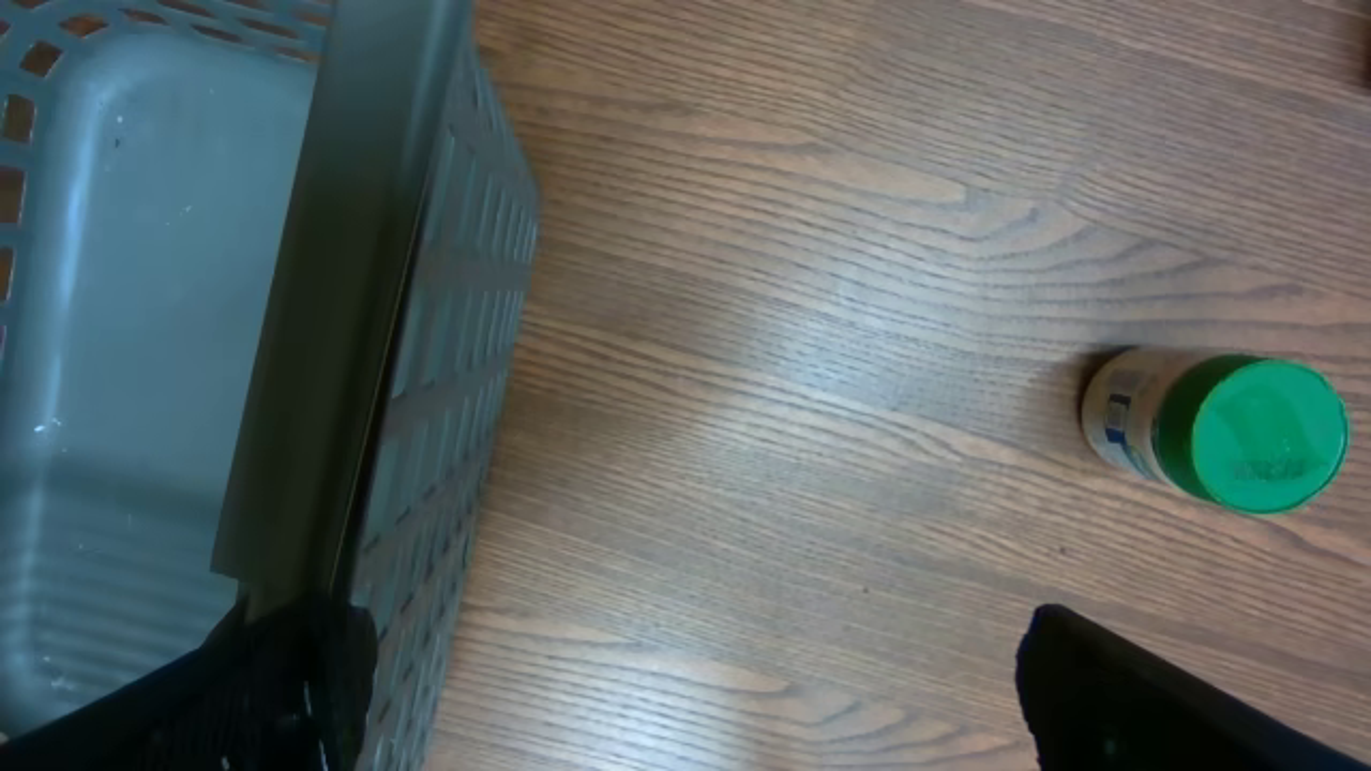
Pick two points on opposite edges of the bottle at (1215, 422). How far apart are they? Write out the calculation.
Real span ≈ 6.3 cm
Opposite edges: (1204, 500), (1225, 354)
Span in the image = √((1225 − 1204)² + (500 − 354)²) = 148 px
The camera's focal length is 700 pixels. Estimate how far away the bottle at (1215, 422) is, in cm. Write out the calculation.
Distance = focal length × real span ÷ span in the image = 700 × 6.3 ÷ 148 = 29.8 cm
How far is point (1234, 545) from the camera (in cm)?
38.2
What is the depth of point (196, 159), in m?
0.353
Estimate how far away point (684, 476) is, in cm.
37.7
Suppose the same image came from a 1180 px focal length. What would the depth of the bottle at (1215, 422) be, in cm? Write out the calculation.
Distance = focal length × real span ÷ span in the image = 1180 × 6.3 ÷ 148 = 50.2 cm
